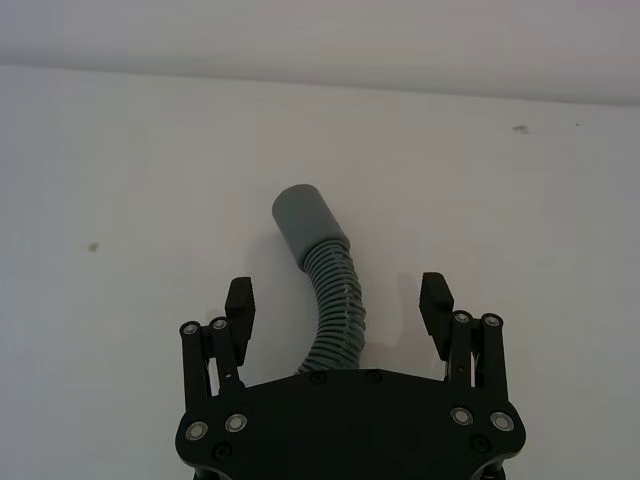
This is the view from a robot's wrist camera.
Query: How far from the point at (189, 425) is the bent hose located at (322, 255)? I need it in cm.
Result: Estimated: 9.2 cm.
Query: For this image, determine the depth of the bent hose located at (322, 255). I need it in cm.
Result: It's roughly 17.7 cm from the lens.
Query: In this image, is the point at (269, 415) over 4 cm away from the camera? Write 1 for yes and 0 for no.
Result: 1
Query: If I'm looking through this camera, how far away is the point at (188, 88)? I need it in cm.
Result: About 31.0 cm from the camera.
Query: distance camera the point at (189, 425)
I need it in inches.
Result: About 4.1 in.
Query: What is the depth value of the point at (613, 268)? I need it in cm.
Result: The camera is 20.7 cm from the point at (613, 268).
